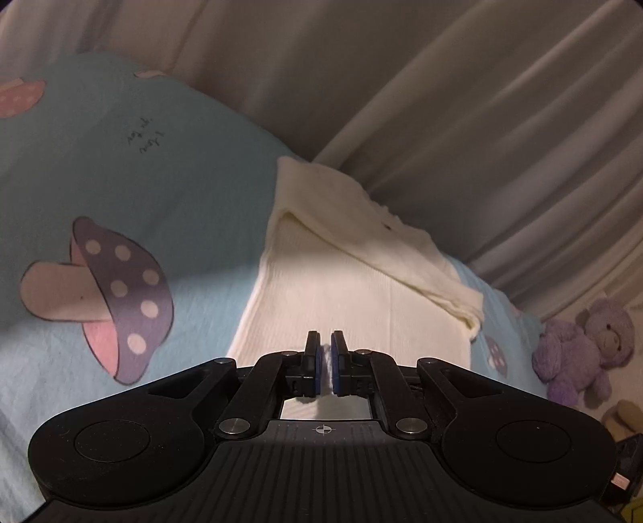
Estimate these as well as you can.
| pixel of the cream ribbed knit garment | (x=353, y=290) |
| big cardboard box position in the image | Can't see any big cardboard box. |
